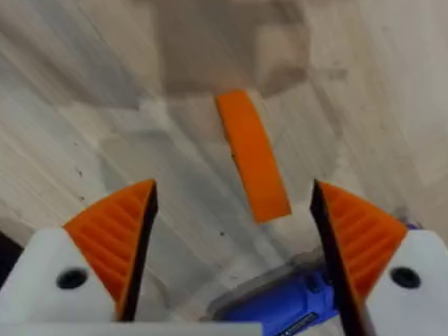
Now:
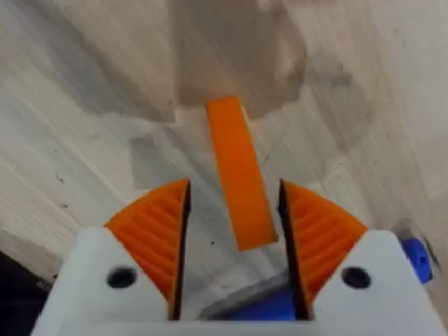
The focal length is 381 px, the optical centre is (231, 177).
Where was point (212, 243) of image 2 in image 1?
[221, 234]
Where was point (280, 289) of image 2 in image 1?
[285, 280]
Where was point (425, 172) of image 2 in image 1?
[418, 160]
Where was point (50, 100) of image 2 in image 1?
[72, 95]
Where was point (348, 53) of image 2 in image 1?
[344, 48]
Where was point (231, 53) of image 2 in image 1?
[238, 49]
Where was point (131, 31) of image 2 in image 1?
[148, 30]
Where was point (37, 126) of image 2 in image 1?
[59, 120]
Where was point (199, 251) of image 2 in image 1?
[207, 242]
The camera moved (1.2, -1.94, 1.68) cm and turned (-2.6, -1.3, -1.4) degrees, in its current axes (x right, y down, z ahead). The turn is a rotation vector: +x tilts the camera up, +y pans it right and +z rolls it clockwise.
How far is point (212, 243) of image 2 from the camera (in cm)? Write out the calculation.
In image 1: (221, 234)
Lens distortion: small
With the camera's turn undone = (221, 234) rotated by (2.6, 1.3, 1.4) degrees = (229, 216)
Parallax in y = 216 − 243 = -27 px
Pixels from centre = 216 − 177 = 39 px
Depth = (focal length × move down − pixels from centre × move ahead) / parallax = (381 × (-1.94) − 39 × 1.68) / (-27) = (-739.14 − 65.52) / (-27) = -804.66 / (-27) = 29.8 cm
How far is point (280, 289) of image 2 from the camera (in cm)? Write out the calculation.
In image 1: (285, 280)
Lens distortion: small
With the camera's turn undone = (285, 280) rotated by (2.6, 1.3, 1.4) degrees = (291, 263)
Parallax in y = 263 − 289 = -26 px
Pixels from centre = 263 − 177 = 86 px
Depth = (focal length × move down − pixels from centre × move ahead) / parallax = (381 × (-1.94) − 86 × 1.68) / (-26) = (-739.14 − 144.48) / (-26) = -883.62 / (-26) = 34.0 cm
